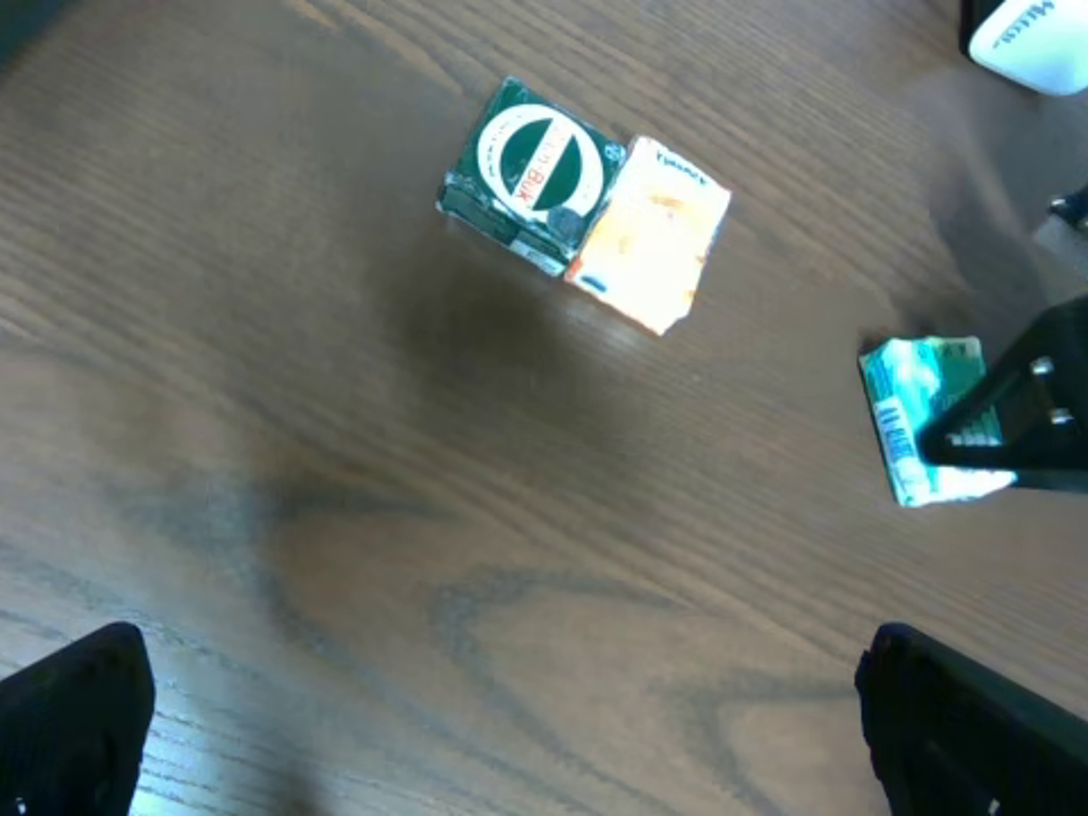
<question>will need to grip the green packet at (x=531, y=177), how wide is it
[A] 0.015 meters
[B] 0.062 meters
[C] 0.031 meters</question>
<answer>B</answer>
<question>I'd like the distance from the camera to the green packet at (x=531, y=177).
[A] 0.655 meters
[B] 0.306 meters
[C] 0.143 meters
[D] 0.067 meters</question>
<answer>B</answer>
